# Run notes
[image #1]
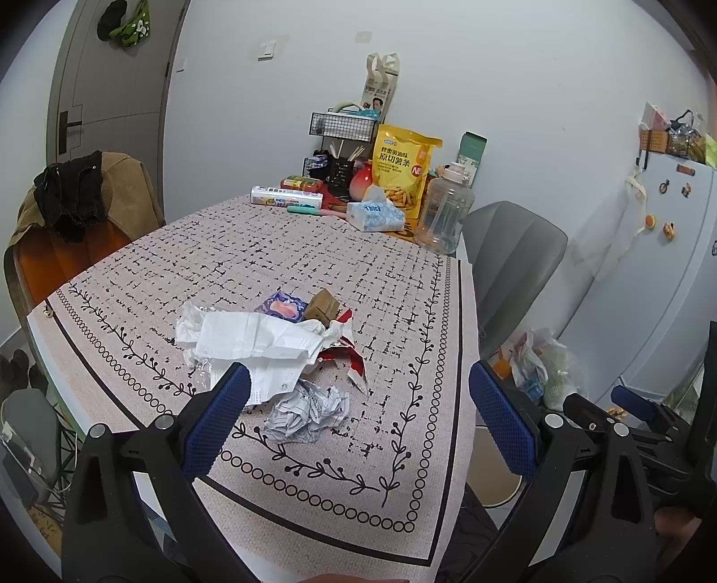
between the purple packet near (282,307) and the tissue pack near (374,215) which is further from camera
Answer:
the tissue pack
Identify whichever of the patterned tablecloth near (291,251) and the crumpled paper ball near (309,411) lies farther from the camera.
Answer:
The patterned tablecloth is farther.
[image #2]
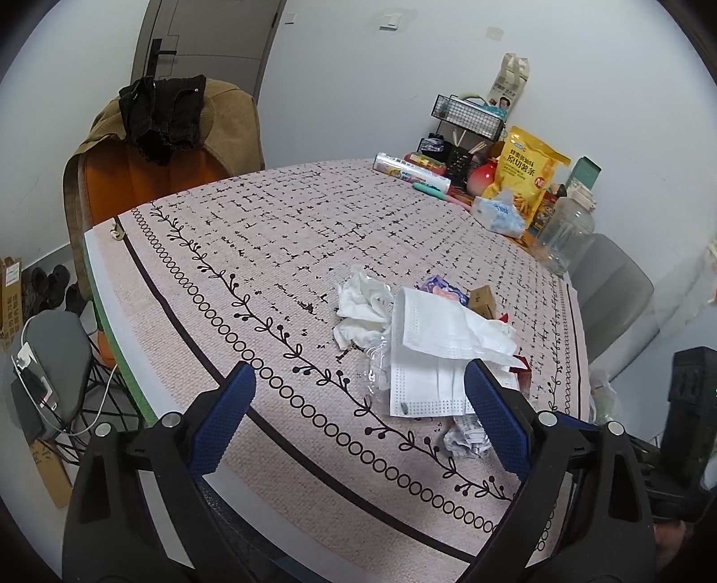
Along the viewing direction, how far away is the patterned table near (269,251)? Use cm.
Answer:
It's about 30.2 cm away.
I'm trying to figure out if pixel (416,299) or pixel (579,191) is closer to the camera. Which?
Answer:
Pixel (416,299) is in front.
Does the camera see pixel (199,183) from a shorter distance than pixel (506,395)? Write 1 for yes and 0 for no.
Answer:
0
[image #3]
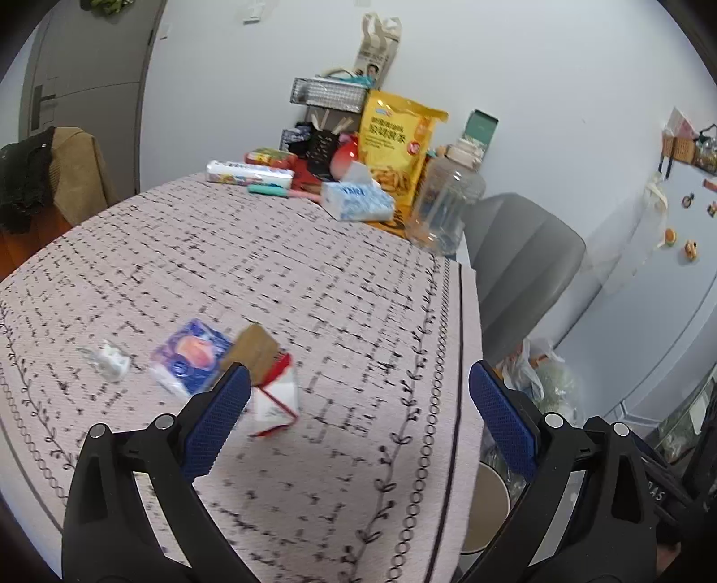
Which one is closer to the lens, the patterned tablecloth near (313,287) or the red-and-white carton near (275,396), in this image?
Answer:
The red-and-white carton, by the look of it.
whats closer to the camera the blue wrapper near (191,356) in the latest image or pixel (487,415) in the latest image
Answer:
Pixel (487,415) in the latest image is closer to the camera.
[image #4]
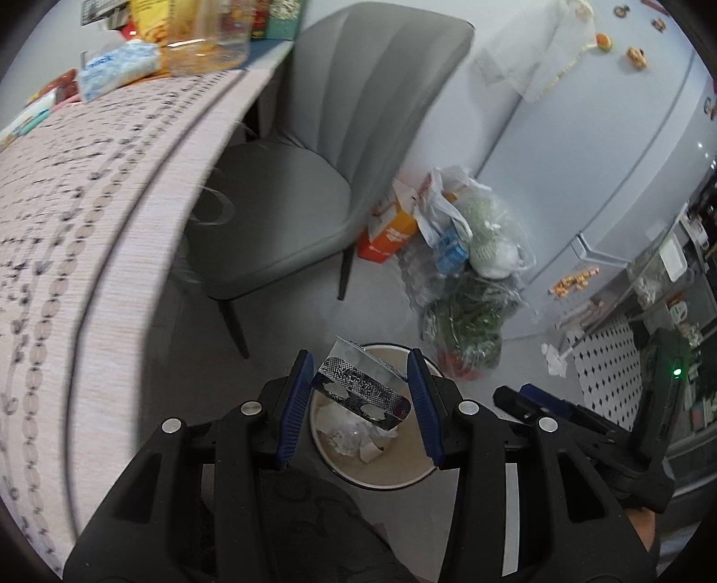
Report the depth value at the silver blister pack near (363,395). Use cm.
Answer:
Maybe 12.7 cm.
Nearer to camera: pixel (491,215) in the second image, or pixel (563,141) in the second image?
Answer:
The closer one is pixel (491,215) in the second image.
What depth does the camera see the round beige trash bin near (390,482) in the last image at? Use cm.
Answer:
Maybe 34.7 cm.
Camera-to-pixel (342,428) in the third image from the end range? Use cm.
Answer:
17.9 cm, roughly.
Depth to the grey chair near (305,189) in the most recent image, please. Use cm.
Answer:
Roughly 58.2 cm from the viewpoint.
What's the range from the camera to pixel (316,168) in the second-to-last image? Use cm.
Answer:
79.0 cm from the camera.
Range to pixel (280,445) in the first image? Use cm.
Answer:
Pixel (280,445) in the first image sits about 21.8 cm away.
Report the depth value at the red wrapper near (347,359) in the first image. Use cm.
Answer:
Close to 29.9 cm.
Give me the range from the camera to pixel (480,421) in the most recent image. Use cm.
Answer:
About 6.8 cm from the camera.
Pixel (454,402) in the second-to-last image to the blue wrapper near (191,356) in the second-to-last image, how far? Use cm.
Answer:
About 26.0 cm.
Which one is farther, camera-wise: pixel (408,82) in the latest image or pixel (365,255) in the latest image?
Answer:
Pixel (365,255) in the latest image, by depth.
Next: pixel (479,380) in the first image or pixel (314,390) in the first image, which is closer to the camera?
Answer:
Pixel (479,380) in the first image, it seems.
